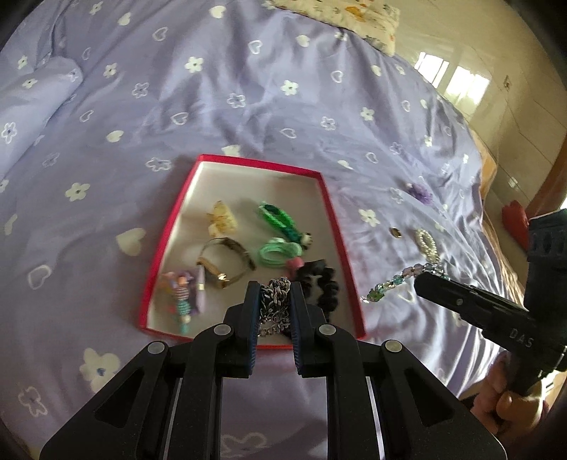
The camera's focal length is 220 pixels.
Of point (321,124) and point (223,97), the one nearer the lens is point (223,97).
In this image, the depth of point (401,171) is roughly 0.55 m.
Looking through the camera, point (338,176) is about 0.41 m away.
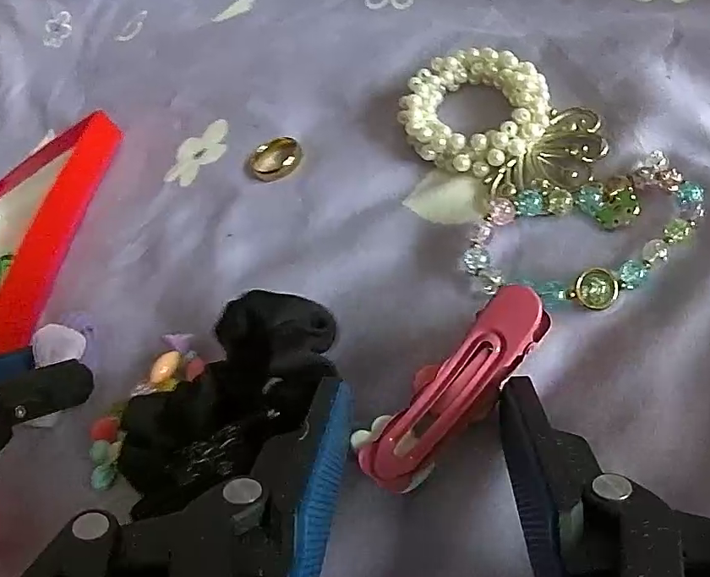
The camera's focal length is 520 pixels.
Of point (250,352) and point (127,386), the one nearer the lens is point (250,352).
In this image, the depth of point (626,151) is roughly 0.15 m.
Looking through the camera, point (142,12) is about 0.41 m away.
